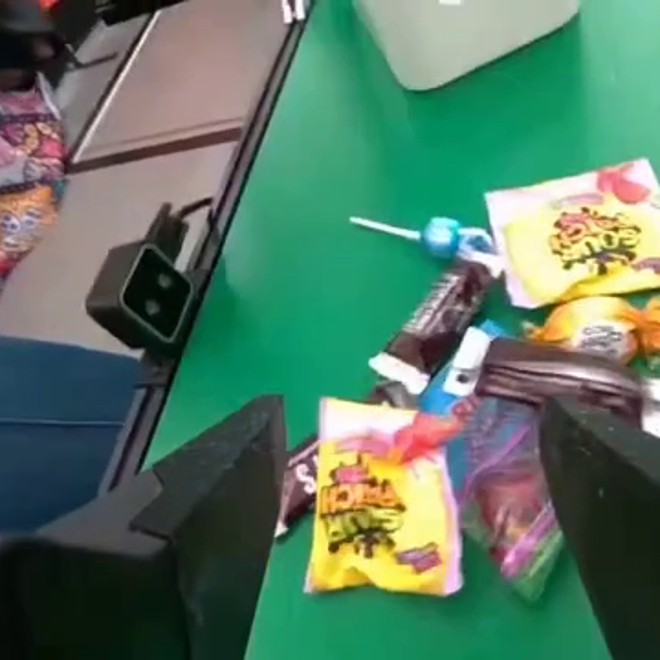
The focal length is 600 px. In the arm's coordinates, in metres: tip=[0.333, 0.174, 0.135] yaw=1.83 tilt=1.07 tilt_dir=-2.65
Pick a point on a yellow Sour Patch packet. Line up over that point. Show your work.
Yellow Sour Patch packet: pixel (384, 519)
Where the gripper would land: (531, 596)
Error right in the picture ≈ -0.046 m
Error up in the picture ≈ 0.028 m
Picture right, in the arm's axes = (cos(yaw), sin(yaw)) = (cos(1.83), sin(1.83)) = (-0.256, 0.967)
Picture up, in the arm's axes = (-sin(yaw), cos(yaw)) = (-0.967, -0.256)
Move = error right × picture right + error up × picture up = -0.046 × (-0.256, 0.967) + 0.028 × (-0.967, -0.256) = (-0.015, -0.052) m
Goal = tip + move = (0.333, 0.174) + (-0.015, -0.052) = (0.318, 0.122) m
Length of the move = √((-0.015)² + (-0.052)²) = 0.054 m
Already lined up (within 0.02 m)? 0.054 ≥ 0.02, so no
